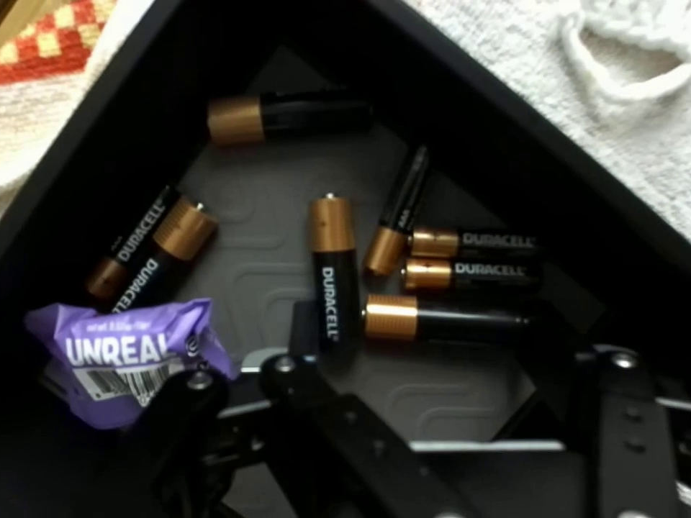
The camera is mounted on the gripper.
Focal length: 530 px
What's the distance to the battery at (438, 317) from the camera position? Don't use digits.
sixteen centimetres
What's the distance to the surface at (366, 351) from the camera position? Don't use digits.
eighteen centimetres
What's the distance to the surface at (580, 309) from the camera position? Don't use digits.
eighteen centimetres
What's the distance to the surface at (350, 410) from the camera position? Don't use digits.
ten centimetres
